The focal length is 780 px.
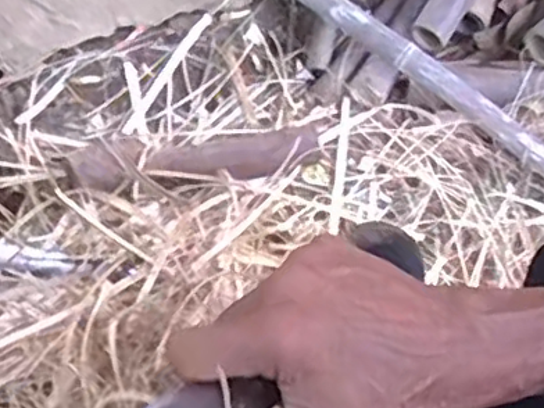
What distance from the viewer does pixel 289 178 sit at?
129.8cm

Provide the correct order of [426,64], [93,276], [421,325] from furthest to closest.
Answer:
[426,64] > [93,276] > [421,325]

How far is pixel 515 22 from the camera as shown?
1469 mm

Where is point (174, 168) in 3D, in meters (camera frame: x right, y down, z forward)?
(-0.153, -0.056, 1.282)

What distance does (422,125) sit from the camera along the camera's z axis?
55.11 inches

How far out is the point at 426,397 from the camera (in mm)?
336

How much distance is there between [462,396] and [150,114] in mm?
1152

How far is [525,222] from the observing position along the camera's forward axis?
121.9 cm

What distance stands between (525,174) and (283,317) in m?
1.065

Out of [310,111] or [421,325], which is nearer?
[421,325]

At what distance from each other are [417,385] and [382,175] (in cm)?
100.6

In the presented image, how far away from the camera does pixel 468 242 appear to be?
120.6cm

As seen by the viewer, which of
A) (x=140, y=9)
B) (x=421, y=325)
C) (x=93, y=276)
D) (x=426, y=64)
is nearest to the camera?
(x=421, y=325)

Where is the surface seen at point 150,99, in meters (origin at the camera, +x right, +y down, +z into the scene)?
(-0.212, -0.186, 1.433)

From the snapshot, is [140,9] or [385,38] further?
[140,9]

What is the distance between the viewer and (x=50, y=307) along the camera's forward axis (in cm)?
116.8

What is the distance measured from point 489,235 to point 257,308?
938mm

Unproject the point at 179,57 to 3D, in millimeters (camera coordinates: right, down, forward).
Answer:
(-166, -267, 1470)

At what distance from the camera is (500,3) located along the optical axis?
1559 mm

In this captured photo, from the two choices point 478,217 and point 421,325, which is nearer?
point 421,325

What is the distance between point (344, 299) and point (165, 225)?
94.4 centimetres

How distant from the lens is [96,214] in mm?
1276

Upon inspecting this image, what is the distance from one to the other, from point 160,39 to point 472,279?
2.360ft
